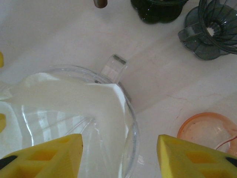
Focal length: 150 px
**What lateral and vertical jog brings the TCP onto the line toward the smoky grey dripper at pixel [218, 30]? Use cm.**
right 16.4 / up 5.2

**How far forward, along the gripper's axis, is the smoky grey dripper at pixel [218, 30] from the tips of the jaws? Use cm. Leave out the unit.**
19.0

